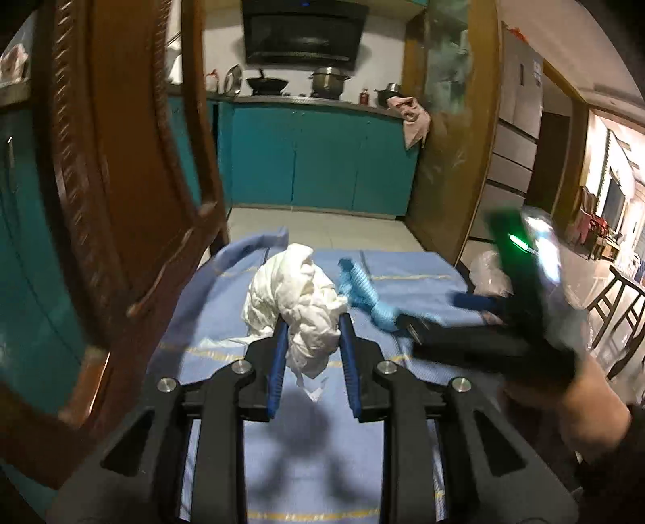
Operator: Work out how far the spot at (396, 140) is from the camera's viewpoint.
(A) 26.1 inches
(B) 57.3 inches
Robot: B
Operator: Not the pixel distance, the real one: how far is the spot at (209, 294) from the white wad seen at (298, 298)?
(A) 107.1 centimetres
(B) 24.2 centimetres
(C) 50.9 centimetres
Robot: B
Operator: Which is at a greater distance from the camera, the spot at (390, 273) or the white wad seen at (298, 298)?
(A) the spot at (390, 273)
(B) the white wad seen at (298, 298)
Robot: A
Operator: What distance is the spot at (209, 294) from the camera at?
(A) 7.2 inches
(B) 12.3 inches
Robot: B
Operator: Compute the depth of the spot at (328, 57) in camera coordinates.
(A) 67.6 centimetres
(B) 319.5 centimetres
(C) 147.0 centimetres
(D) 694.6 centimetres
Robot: C
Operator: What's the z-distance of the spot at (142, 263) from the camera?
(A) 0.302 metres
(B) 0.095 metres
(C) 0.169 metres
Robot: C
